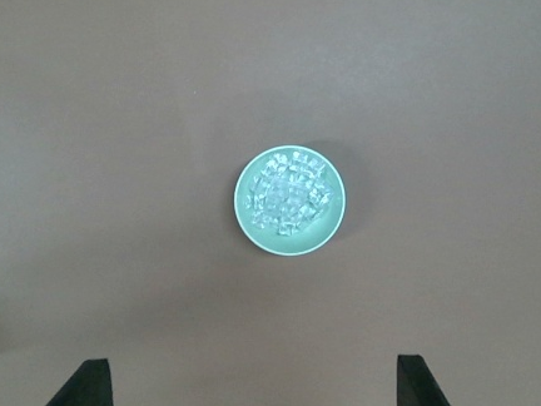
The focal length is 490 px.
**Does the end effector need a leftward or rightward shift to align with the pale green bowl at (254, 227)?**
Left

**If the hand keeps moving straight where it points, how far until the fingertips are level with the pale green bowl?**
44.6 cm

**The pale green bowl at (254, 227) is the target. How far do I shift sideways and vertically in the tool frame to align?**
Left: 2.5 cm / down: 4.1 cm

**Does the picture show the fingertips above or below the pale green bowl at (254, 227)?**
Below

